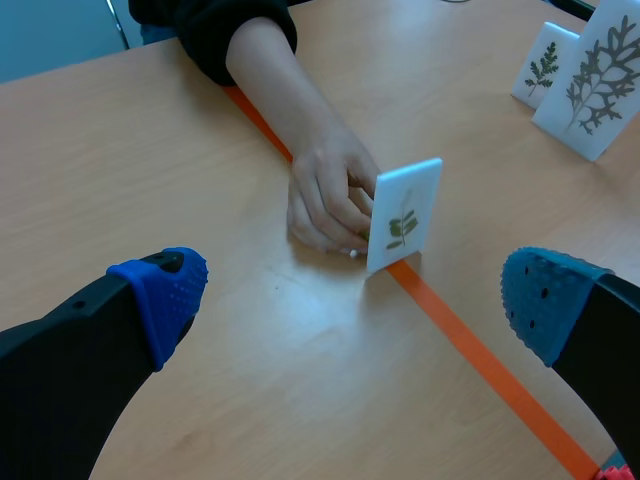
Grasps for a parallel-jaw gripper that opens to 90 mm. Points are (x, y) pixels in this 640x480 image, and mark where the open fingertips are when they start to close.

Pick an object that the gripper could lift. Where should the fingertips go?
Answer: [[358, 218], [447, 182]]

